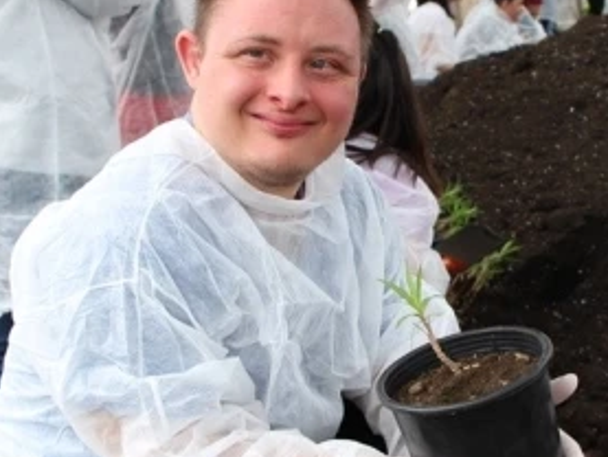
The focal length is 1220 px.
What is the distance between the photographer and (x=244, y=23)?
4.83 feet

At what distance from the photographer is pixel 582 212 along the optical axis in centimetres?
368

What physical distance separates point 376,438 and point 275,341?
345 mm

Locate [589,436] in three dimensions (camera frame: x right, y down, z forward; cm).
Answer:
(66, 48, 279)

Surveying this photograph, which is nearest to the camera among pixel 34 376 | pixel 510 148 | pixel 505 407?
pixel 505 407

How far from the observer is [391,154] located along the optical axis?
8.72ft

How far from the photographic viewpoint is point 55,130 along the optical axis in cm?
249

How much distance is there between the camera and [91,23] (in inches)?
101

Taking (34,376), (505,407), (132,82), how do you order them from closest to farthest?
1. (505,407)
2. (34,376)
3. (132,82)

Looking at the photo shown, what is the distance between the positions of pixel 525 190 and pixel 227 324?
267 centimetres

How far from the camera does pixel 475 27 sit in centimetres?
798

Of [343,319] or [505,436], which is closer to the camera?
[505,436]

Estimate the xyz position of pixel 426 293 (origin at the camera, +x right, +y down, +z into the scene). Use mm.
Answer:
(184, 97, 1812)

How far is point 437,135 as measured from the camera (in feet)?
15.5

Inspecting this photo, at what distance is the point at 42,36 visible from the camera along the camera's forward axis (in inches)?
97.5

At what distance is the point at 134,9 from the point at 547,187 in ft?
5.75

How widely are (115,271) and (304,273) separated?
29 cm

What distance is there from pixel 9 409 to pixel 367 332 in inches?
19.6

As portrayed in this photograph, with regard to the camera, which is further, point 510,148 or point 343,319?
point 510,148

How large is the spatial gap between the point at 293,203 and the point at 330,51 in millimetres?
196

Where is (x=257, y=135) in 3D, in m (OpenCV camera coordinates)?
(-0.05, -0.11, 1.48)

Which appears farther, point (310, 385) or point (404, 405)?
point (310, 385)

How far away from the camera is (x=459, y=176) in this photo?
427cm
